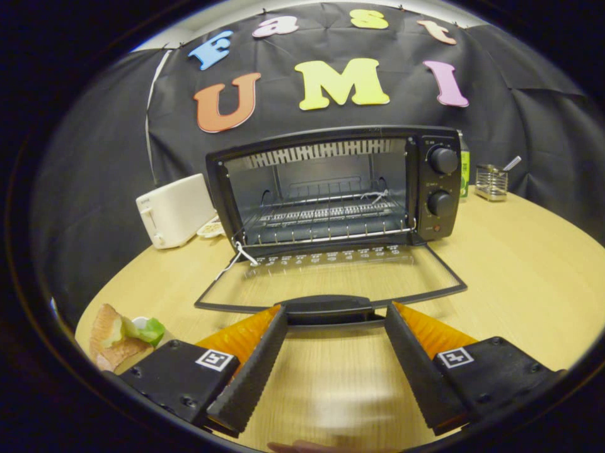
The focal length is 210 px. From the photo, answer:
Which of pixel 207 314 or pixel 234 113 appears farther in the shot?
pixel 234 113

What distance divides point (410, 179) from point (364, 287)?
0.520ft

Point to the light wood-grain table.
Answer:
(526, 277)

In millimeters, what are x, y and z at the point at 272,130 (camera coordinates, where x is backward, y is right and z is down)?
(-689, -125, -409)

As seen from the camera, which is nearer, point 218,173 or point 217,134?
point 218,173

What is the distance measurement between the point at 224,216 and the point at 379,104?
2.319ft

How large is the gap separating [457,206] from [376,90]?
668 millimetres

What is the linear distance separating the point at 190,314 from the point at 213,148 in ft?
2.401

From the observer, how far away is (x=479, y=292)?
6.10 inches

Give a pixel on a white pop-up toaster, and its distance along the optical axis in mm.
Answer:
(173, 211), 408 mm

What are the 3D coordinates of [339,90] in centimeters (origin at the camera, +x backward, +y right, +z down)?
(-60.3, 10.9, -59.2)

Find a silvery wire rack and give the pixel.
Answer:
[324, 217]

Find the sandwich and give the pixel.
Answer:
[116, 336]

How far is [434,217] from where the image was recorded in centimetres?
22.9

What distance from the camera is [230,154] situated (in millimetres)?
229

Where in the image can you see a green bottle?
[464,173]

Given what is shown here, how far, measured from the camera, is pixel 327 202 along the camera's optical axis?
0.460 meters

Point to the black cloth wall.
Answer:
[104, 145]

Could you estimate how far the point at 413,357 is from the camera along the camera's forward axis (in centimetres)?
6.9

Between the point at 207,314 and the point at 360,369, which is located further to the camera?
the point at 207,314

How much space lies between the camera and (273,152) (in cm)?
23.2

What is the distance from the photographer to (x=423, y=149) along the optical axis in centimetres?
19.2

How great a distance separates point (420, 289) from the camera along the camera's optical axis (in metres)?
0.191
